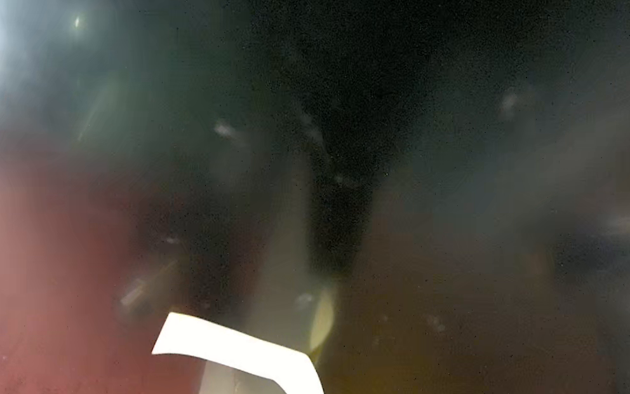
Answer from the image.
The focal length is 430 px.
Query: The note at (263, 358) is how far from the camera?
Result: Depth: 98 mm.
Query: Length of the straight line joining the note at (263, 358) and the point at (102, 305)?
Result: 38 mm
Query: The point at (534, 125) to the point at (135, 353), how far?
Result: Close to 101 mm.
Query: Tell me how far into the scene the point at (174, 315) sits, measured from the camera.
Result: It's about 89 mm away.
